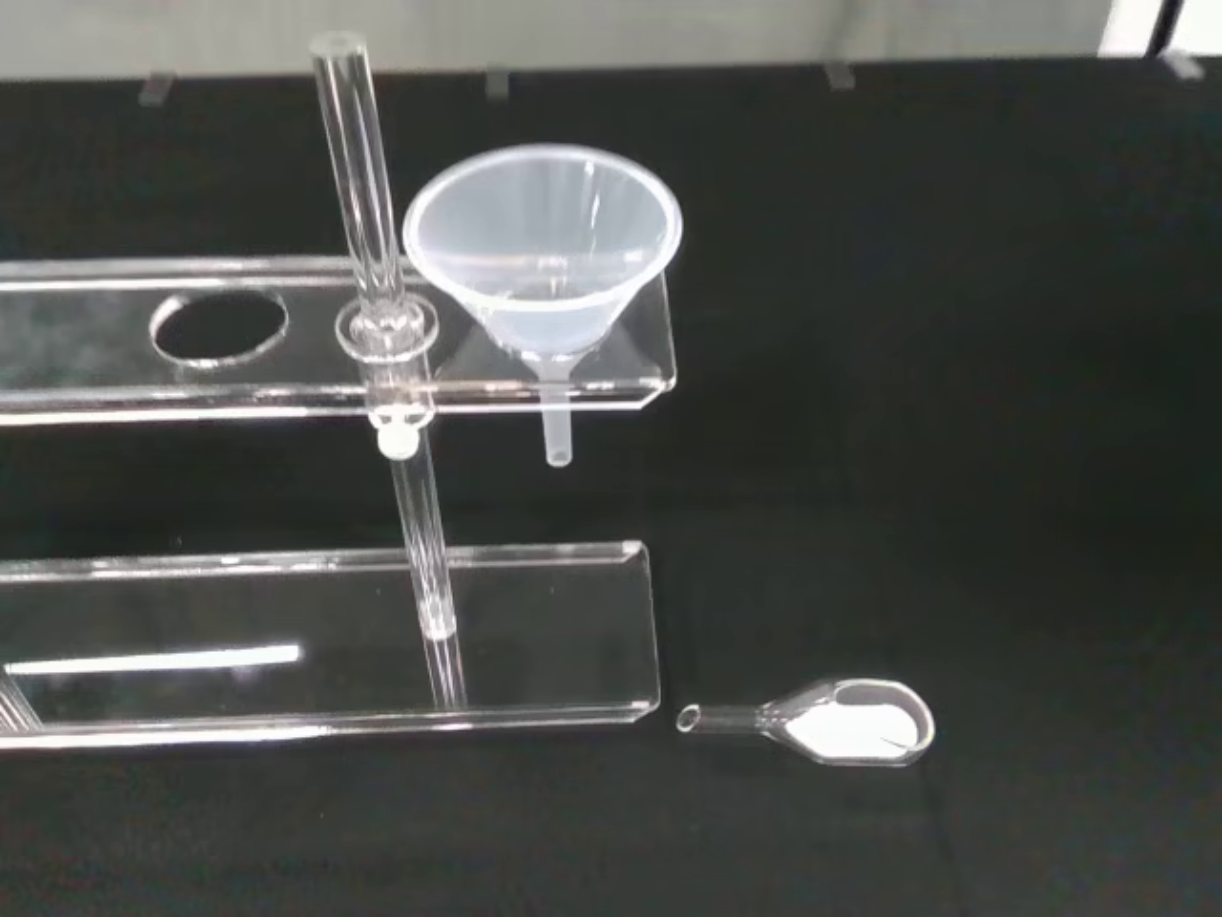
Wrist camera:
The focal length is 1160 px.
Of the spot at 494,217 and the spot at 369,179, the spot at 369,179 is higher.
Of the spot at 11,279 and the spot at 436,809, the spot at 11,279 is higher.
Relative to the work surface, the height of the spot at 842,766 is 0 millimeters.
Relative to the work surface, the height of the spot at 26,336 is 183 millimeters.
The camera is 438 millimeters above the work surface.
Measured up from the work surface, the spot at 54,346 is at 182 millimeters.
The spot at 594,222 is 206 millimeters above the work surface.
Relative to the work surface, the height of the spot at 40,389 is 182 millimeters.
